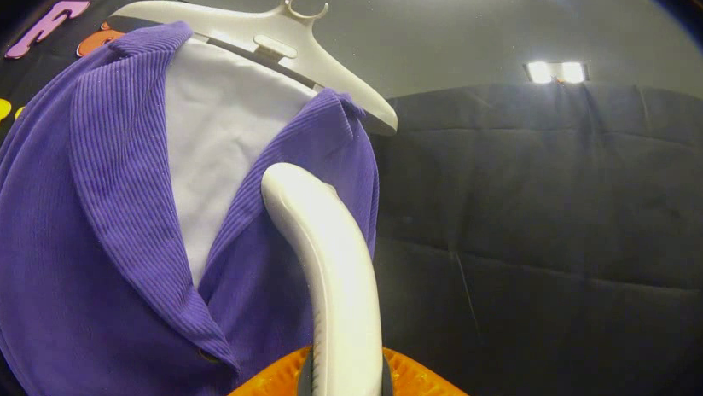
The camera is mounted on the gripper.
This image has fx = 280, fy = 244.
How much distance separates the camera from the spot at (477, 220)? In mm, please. Approximately 634 mm.
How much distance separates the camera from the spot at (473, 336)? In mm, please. Approximately 517 mm.
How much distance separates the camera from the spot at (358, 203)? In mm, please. Approximately 266 mm.
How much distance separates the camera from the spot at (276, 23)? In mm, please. Approximately 246 mm.
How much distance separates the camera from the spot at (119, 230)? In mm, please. Approximately 113 mm.
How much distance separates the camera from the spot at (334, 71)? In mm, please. Approximately 297 mm.
